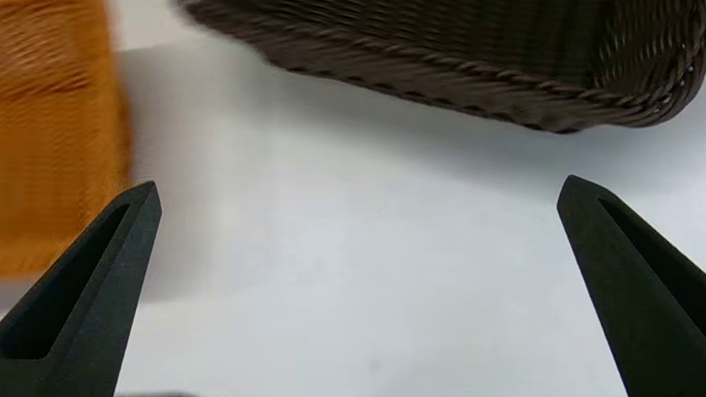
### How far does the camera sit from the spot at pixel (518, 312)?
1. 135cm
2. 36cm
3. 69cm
2. 36cm

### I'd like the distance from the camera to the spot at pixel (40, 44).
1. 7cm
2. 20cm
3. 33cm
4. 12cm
3. 33cm

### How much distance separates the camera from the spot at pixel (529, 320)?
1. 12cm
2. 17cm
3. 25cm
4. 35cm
4. 35cm

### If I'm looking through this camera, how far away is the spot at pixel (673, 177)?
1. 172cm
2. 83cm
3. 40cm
3. 40cm

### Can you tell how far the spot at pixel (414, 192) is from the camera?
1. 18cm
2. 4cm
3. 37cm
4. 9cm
3. 37cm

